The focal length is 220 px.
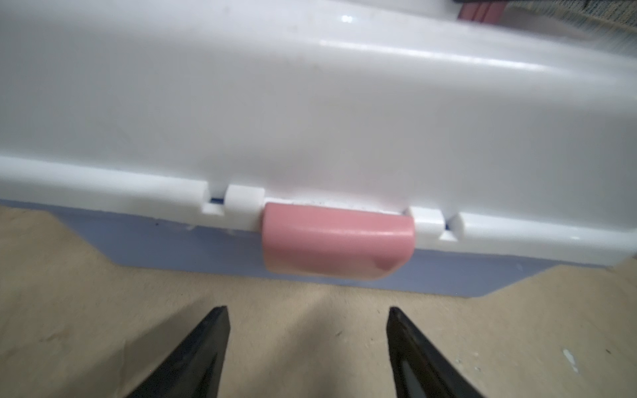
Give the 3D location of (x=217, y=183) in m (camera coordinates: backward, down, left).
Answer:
(-0.072, -0.003, 0.028)

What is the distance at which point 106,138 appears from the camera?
0.205 ft

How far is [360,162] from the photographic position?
6.6 centimetres

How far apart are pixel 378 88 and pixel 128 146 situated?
0.230 feet

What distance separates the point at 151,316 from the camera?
11.9 cm

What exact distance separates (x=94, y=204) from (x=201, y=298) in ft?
0.253

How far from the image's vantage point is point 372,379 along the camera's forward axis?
0.374 ft

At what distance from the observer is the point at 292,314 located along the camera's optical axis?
0.128 metres

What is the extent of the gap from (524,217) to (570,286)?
0.495ft

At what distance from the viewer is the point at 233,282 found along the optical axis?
13.5 centimetres

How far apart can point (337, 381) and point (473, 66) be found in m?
0.133

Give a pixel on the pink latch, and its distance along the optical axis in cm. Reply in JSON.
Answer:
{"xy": [337, 241], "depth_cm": 6.9}

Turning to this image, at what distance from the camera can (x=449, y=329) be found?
0.133m

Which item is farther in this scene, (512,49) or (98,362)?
(98,362)

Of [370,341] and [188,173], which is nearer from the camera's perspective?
[188,173]

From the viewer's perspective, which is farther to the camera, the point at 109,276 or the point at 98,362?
the point at 109,276

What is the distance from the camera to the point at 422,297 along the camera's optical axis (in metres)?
0.143

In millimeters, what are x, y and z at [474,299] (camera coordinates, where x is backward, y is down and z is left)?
(-147, 66, -111)
